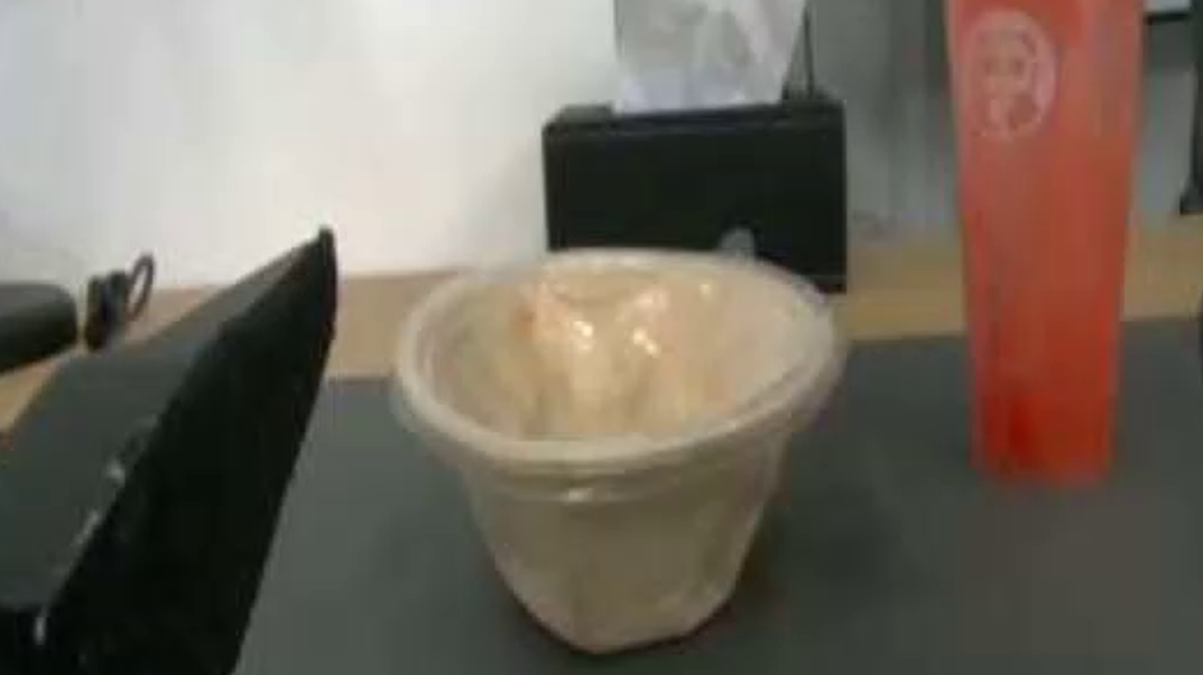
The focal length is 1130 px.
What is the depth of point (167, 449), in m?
0.092
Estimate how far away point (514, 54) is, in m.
0.887
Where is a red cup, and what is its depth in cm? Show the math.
Position in the image: (1044, 165)
Opposite edges: (949, 75), (1138, 92)
Size in pixels = sqrt((1138 - 949)^2 + (92 - 75)^2) = 190 px
True size: about 7.0 cm
Distance = focal length * true size / size in pixels = 1130 * 7.0 / 190 = 41.6 cm
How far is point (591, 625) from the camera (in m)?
0.346
